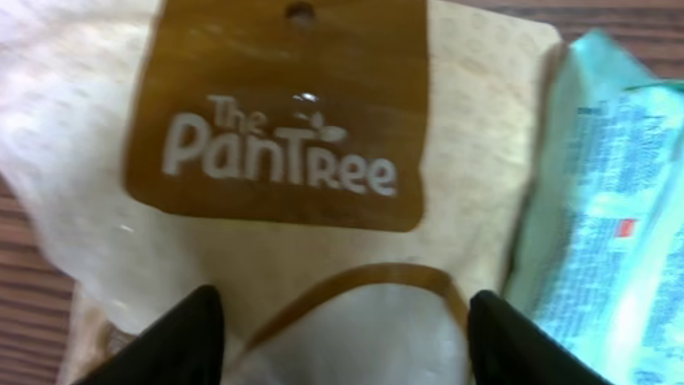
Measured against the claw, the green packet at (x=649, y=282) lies right.
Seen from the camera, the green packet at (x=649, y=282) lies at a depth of 4in.
